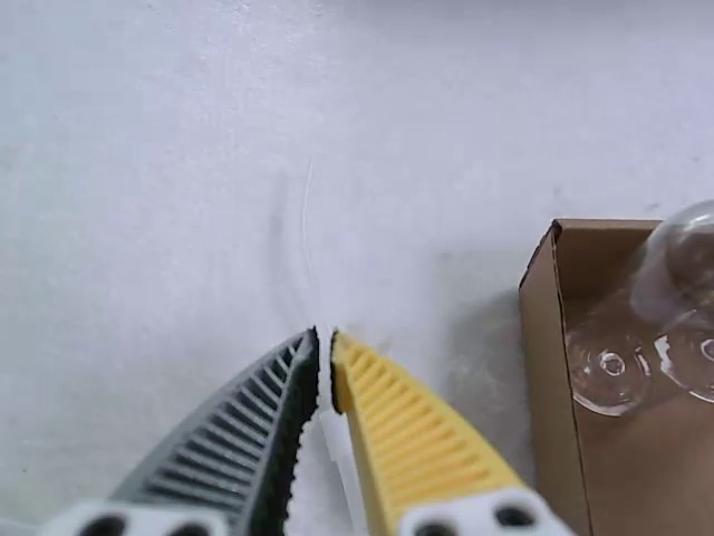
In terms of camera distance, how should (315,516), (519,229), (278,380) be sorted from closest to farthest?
(278,380)
(315,516)
(519,229)

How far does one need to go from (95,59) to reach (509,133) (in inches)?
8.66

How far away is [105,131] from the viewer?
0.247m

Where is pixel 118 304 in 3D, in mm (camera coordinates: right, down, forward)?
(-98, 14, 206)

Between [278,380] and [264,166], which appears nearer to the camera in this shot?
[278,380]

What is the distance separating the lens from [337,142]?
24.6cm

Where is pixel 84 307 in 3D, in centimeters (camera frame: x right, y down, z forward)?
(-11.1, 1.6, 20.5)

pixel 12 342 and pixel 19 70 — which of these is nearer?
pixel 12 342

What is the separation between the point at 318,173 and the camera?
0.238 meters

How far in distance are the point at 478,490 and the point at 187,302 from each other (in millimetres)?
156

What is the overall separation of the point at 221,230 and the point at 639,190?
0.635ft

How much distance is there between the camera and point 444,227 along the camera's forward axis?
225 millimetres

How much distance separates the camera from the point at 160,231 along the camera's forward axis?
22.2cm

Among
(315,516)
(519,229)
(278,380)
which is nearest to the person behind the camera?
(278,380)

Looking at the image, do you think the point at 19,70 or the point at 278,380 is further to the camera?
the point at 19,70

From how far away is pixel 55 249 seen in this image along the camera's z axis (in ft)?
0.713

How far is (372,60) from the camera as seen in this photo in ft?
0.896

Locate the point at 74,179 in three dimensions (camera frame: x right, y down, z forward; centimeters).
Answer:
(-13.2, -4.2, 23.4)

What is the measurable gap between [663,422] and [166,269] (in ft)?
0.675

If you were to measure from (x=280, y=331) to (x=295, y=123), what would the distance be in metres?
0.110

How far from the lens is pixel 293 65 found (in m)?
0.270

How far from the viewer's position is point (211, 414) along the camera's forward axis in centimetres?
9.6

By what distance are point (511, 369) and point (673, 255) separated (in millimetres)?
78
